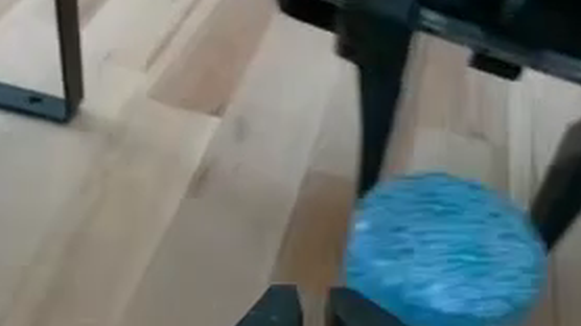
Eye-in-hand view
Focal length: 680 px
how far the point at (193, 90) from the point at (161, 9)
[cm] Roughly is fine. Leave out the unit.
8
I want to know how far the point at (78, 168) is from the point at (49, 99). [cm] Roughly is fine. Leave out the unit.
5
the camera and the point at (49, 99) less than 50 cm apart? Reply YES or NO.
YES.
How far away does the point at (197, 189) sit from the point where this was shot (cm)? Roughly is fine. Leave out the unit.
28
